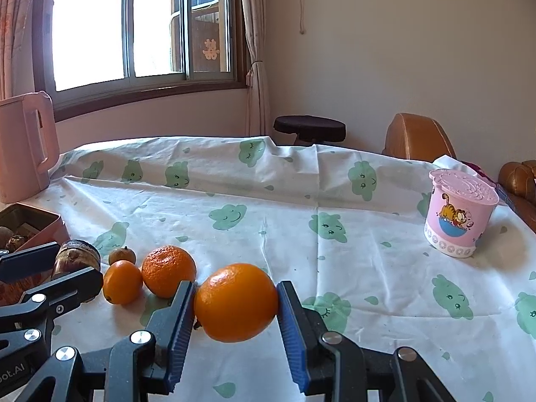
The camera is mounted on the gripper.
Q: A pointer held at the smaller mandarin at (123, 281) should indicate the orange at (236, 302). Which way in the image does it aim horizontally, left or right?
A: Right.
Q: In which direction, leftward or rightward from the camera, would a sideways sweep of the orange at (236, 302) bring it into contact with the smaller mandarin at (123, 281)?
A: Leftward.
